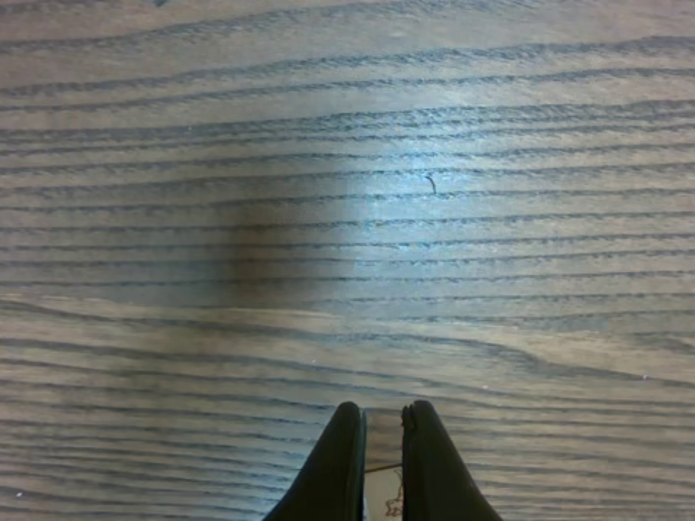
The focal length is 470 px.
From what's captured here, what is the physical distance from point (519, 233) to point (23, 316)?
15.0 centimetres

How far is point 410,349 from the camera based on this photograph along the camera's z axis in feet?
0.485

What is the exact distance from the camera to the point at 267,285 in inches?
5.65

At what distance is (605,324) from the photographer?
15.2 centimetres

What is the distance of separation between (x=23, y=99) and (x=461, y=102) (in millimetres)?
126

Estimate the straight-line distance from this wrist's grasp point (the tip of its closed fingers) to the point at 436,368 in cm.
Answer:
5.9

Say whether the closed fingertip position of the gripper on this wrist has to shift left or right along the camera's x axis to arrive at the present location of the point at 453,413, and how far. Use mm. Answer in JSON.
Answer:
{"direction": "right", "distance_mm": 29}

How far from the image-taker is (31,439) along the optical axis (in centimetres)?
14.1

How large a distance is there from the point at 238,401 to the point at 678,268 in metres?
0.152

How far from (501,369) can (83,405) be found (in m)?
0.128

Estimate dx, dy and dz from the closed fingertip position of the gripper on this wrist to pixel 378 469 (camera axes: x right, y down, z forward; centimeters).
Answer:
(0.4, 3.3, 5.4)

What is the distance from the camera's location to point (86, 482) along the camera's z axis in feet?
0.469

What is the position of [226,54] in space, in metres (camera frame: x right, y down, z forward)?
(-0.035, -0.060, 0.139)

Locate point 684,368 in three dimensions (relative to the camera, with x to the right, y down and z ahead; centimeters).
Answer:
(11.8, 3.8, 15.6)

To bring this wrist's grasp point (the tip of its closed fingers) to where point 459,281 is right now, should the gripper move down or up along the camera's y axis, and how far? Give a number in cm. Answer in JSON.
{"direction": "up", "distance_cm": 2.7}

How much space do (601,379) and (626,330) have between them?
19 millimetres

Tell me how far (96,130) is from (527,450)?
166 mm

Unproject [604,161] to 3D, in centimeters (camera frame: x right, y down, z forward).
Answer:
(8.5, -3.3, 14.9)

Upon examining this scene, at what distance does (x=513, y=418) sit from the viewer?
0.152m

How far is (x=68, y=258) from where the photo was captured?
0.139 metres

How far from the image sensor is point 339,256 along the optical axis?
0.475 ft

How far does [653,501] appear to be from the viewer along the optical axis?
0.158 meters
